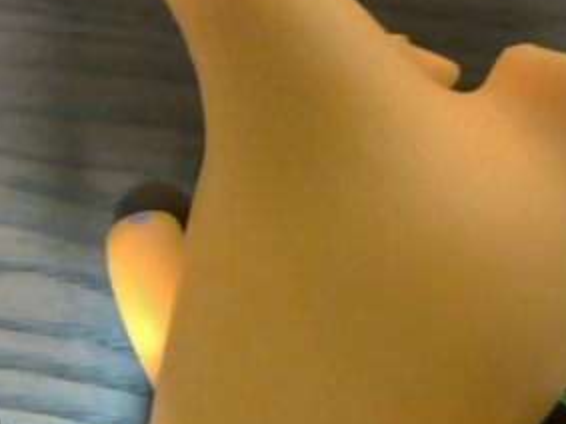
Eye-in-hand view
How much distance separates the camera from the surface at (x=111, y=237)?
It's 0.13 m away.

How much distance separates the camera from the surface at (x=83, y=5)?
It's 0.13 m away.

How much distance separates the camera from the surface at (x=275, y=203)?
It's 0.08 m away.

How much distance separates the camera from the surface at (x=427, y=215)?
It's 0.07 m away.

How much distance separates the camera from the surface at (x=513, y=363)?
It's 0.07 m away.

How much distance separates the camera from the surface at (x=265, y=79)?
It's 0.08 m away.

